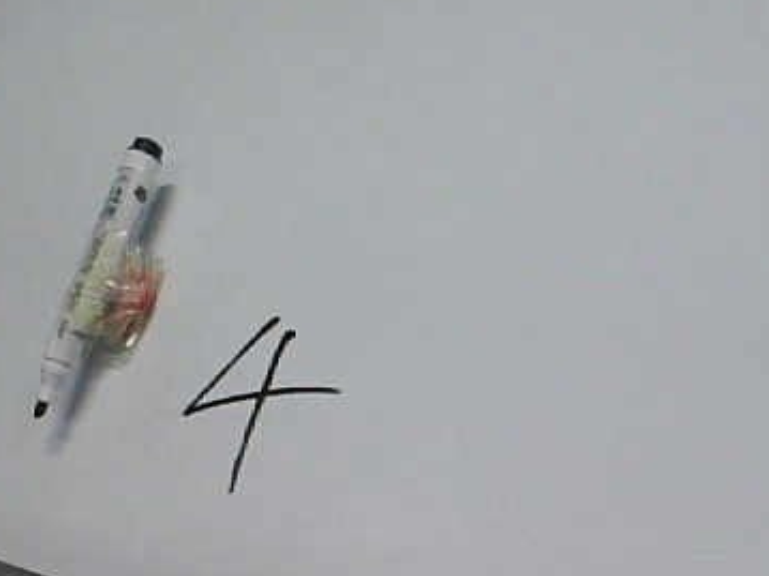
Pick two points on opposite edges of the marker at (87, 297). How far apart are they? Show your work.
Real span ≈ 12.9 cm
Endpoints: (40, 416), (151, 140)
Span in pixels = √((151 − 40)² + (416 − 140)²) = 297 px
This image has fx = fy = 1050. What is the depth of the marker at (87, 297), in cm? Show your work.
Depth = focal length × real span ÷ span in pixels = 1050 × 12.9 ÷ 297 = 45.6 cm
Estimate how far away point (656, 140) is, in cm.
34.5
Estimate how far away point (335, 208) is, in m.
0.418
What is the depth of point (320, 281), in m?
0.410
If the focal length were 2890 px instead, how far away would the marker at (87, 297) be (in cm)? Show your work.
Depth = focal length × real span ÷ span in pixels = 2890 × 12.9 ÷ 297 = 125.5 cm
